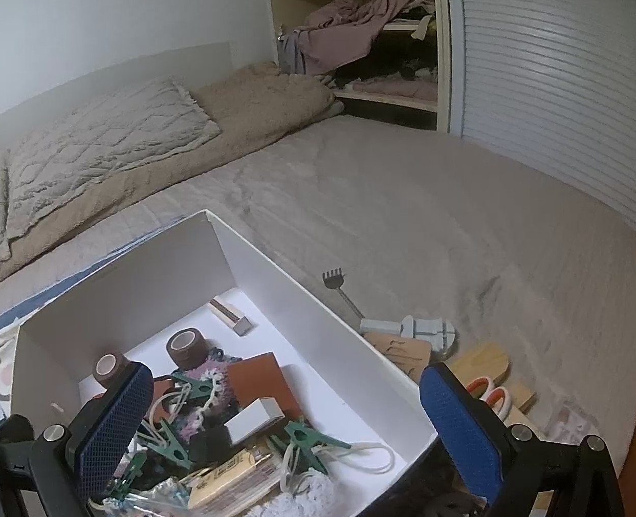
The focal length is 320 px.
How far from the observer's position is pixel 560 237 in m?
0.464

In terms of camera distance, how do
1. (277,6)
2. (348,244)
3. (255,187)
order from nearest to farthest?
(348,244) → (255,187) → (277,6)

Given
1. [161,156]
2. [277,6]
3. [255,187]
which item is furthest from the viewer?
[277,6]

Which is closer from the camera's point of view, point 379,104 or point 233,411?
point 233,411

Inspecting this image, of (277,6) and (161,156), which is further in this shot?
(277,6)

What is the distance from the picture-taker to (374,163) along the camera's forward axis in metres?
0.750

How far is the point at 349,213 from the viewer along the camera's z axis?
0.570 metres

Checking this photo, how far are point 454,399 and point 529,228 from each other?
554 millimetres

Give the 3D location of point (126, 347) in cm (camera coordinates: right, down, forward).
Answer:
(-23.1, 10.6, 32.1)

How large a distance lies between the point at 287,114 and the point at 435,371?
3.344ft

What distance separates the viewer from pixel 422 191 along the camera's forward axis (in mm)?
618

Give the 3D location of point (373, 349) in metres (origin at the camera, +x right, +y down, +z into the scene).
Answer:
(0.031, 0.049, 0.166)

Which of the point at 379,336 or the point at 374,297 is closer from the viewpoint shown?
the point at 379,336

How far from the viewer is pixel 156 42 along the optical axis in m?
0.863

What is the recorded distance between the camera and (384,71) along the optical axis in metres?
1.041

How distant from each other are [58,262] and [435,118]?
1.129 meters

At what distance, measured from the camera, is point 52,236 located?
58.8 centimetres

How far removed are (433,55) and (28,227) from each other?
4.452 feet

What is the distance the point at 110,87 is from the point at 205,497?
122.6cm

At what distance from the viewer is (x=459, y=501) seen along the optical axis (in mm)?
155

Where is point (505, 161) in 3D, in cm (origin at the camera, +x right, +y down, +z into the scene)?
(50.6, -26.3, 71.5)

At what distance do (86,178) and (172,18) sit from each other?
2.424ft

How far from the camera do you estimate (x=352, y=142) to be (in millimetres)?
875
